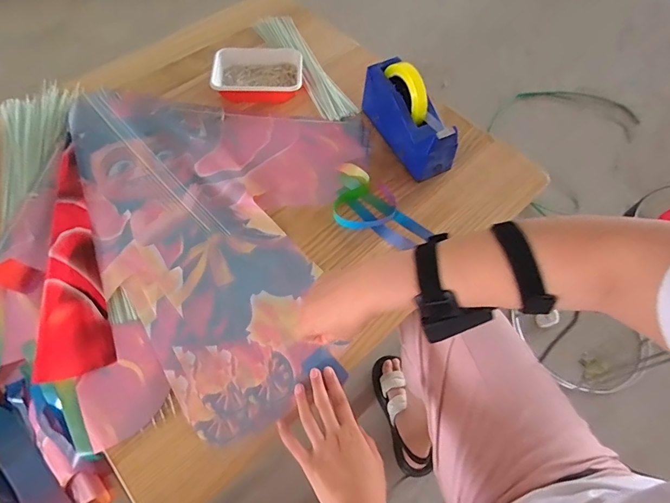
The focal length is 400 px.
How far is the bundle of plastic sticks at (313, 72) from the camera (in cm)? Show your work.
Edges: (268, 17), (345, 118)
True size ≈ 25.9 cm
Size in the image = √((345 − 268)² + (118 − 17)²) = 127 px
Distance from the camera = focal length × true size / size in the image = 400 × 25.9 / 127 = 81.6 cm
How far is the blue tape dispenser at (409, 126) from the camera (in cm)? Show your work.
Edges: (374, 64), (446, 171)
True size ≈ 21.9 cm
Size in the image = √((446 − 374)² + (171 − 64)²) = 129 px
Distance from the camera = focal length × true size / size in the image = 400 × 21.9 / 129 = 67.9 cm
